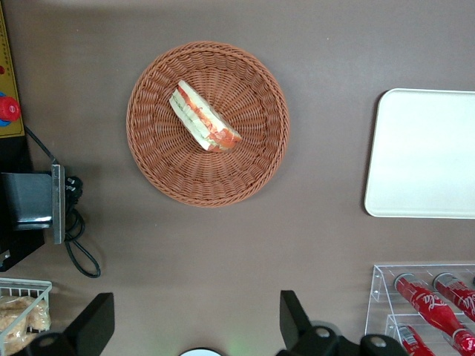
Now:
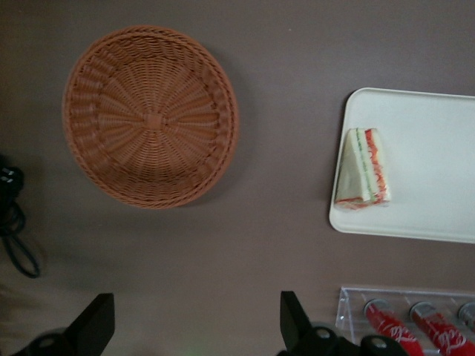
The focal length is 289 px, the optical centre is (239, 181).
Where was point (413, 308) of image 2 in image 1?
[436, 279]
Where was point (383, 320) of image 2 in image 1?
[415, 290]
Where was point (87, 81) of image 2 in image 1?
[147, 94]
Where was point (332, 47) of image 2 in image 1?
[366, 53]
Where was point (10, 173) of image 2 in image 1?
[73, 182]
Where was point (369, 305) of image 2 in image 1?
[399, 280]
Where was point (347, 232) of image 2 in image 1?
[380, 216]
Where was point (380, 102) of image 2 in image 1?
[407, 101]
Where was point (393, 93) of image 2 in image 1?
[419, 92]
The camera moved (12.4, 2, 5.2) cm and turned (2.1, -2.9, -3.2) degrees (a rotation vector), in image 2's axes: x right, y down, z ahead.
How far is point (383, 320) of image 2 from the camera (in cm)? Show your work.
Same point in image 1: (415, 290)
Lens distortion: small
With the camera's turn undone = (415, 290) rotated by (-2.1, 2.9, 3.2) degrees = (432, 317)
Parallax in x = 432 - 383 = 49 px
Pixels from centre = 432 - 239 = 193 px
Depth = (focal length * move right - pixels from centre * move ahead) / parallax = (289 * 12.4 - 193 * 5.2) / 49 = (3583.6 - 1003.6) / 49 = 2580 / 49 = 52.7 cm
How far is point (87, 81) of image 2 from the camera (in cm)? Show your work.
Same point in image 1: (147, 94)
Lens distortion: small
With the camera's turn undone = (147, 94) rotated by (-2.1, 2.9, 3.2) degrees = (168, 102)
Parallax in x = 168 - 87 = 81 px
Pixels from centre = 168 - 239 = -71 px
Depth = (focal length * move right - pixels from centre * move ahead) / parallax = (289 * 12.4 - (-71) * 5.2) / 81 = (3583.6 - (-369.2)) / 81 = 3952.8 / 81 = 48.8 cm
